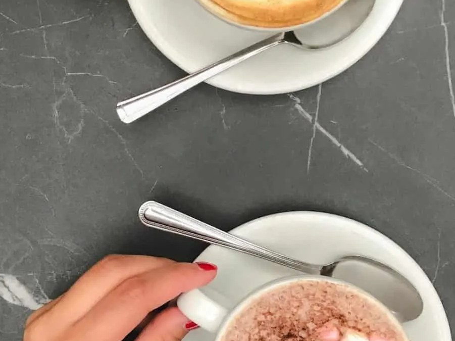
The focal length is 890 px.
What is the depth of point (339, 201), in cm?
48.1
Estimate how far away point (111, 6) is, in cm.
47.7
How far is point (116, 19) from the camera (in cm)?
47.8
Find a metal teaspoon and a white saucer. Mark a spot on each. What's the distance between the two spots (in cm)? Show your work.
Metal teaspoon: at (337, 270), depth ≈ 45.0 cm
White saucer: at (220, 36), depth ≈ 44.5 cm
Offset across the image ≈ 13.2 cm
Depth offset = 45.0 - 44.5 = 0.5 cm
Straight-line distance = √(offset across the image² + depth offset²) = √(13.2² + 0.5²) = 13.2 cm
